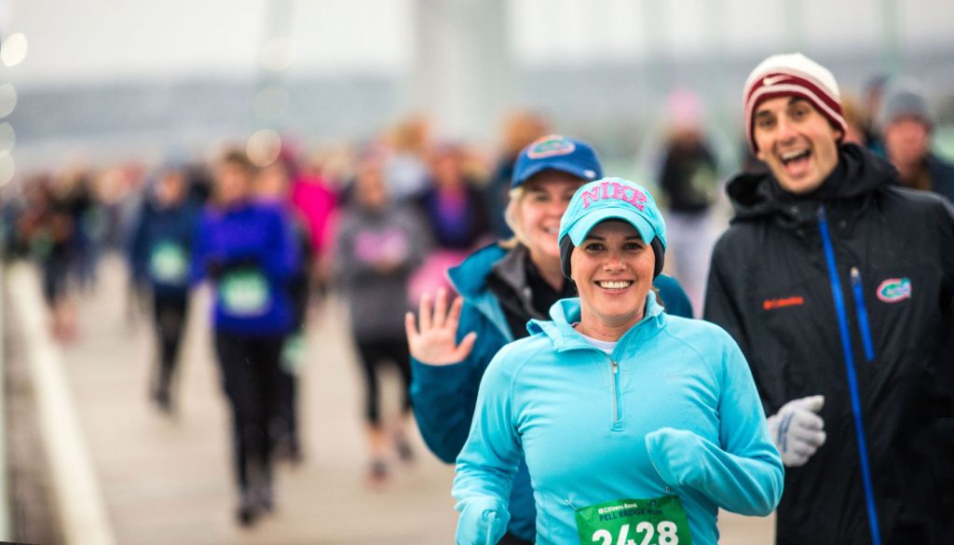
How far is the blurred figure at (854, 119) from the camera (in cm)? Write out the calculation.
Edges: (847, 92), (851, 141)
True size ≈ 24.0 cm
Size in the image = sqrt((851 - 847)^2 + (141 - 92)^2) = 49 px
Focal length ≈ 2810 px
Distance = focal length * true size / size in the image = 2810 * 24.0 / 49 = 1376.3 cm
